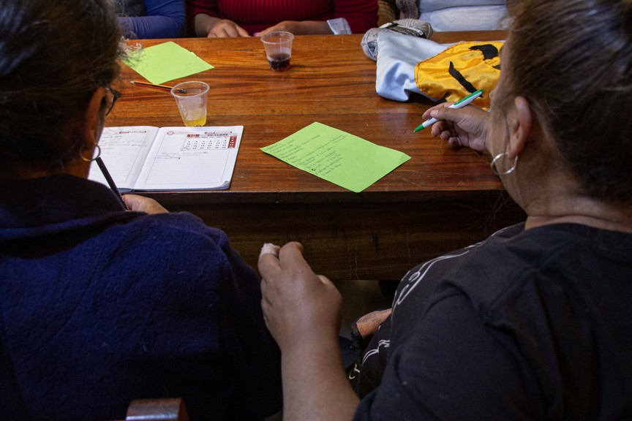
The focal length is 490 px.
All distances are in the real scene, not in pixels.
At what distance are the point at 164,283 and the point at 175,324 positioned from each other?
53mm

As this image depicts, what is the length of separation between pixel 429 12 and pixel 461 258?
5.96 ft

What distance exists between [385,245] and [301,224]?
0.24 meters

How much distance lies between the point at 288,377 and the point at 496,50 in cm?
102

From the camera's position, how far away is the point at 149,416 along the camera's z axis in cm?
48

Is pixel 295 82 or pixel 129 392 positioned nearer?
pixel 129 392

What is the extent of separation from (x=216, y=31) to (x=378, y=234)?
1.24m

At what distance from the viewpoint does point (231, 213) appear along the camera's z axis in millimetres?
1184

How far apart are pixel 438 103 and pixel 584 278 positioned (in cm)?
90

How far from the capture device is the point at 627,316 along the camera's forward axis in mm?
516

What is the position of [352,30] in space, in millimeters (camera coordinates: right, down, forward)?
(161, -784, 2117)

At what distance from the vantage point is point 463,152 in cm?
117

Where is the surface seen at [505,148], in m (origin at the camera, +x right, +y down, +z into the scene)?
(0.25, -0.08, 0.65)

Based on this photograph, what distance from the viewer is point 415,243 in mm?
1275

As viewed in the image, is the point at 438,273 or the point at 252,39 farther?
the point at 252,39

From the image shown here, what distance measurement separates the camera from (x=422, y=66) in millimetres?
1314

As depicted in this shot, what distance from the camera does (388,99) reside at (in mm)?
1368

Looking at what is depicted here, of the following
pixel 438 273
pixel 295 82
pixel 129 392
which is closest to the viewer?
pixel 129 392

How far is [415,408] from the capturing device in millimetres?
487

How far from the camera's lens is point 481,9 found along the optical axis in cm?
212

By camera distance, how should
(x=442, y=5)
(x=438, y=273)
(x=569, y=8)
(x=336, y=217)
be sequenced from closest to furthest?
(x=569, y=8) → (x=438, y=273) → (x=336, y=217) → (x=442, y=5)

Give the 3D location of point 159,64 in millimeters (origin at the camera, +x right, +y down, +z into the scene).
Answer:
(-506, -473, 1579)
